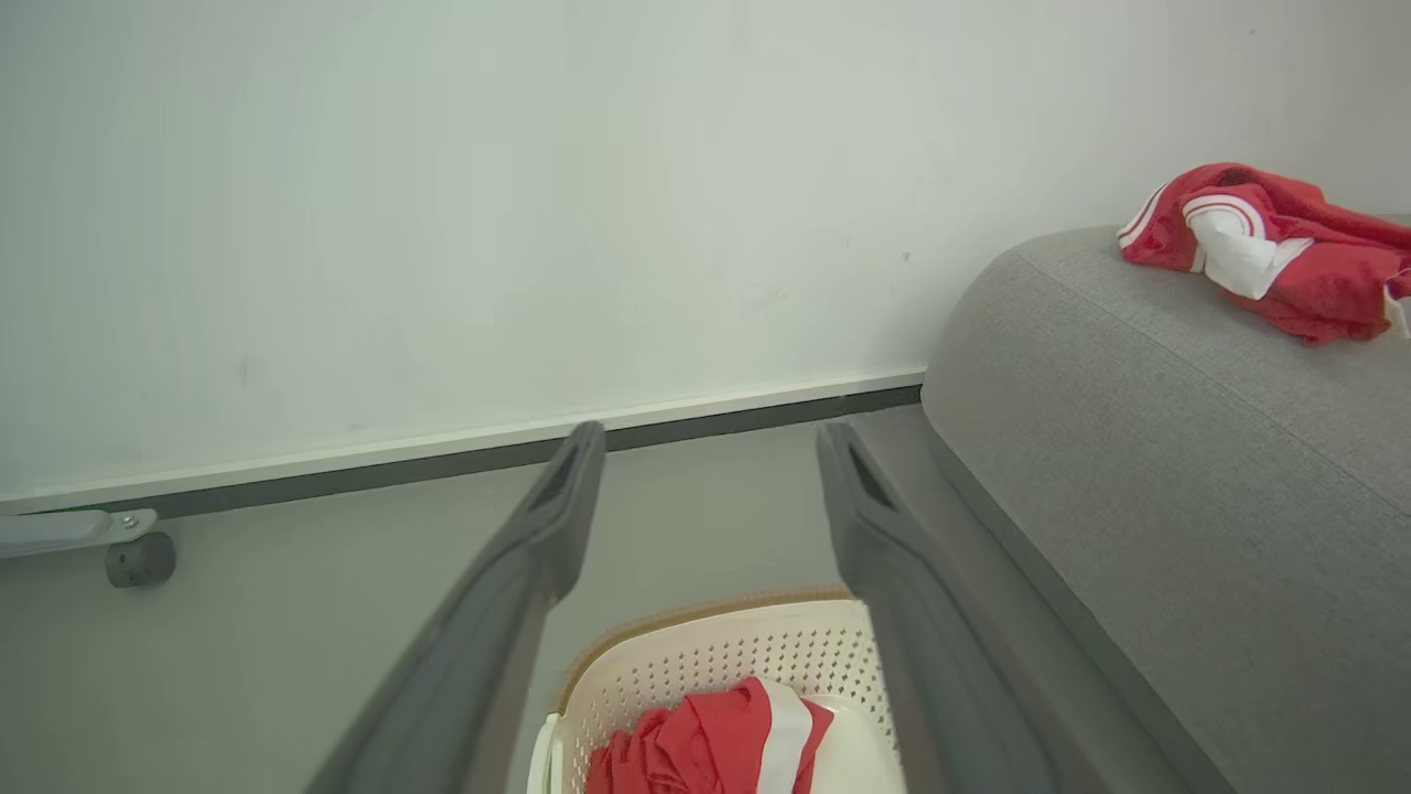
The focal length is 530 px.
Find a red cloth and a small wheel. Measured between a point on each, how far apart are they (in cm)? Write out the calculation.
Red cloth: pixel (692, 748), depth ≈ 41.9 cm
Small wheel: pixel (139, 564), depth ≈ 52.6 cm
Gap across the image ≈ 60.6 cm
Depth gap = 52.6 − 41.9 = 10.7 cm
Straight-line distance = √(gap across the image² + depth gap²) = √(60.6² + 10.7²) = 61.5 cm
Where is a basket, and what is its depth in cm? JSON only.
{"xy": [790, 637], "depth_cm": 45.8}
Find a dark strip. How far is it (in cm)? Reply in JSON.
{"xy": [325, 483], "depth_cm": 65.1}
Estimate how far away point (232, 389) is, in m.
0.56
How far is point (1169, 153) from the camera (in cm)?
69.6
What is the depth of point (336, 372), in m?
0.58
